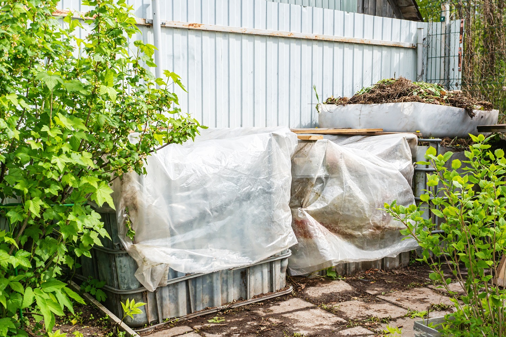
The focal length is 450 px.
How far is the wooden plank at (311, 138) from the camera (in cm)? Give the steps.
Edges: (297, 137), (323, 137)
Actual span ≈ 24.0 cm
Apparent span = 323 − 297 = 26 px
Depth = focal length × actual span ÷ apparent span = 450 × 24.0 ÷ 26 = 415.4 cm
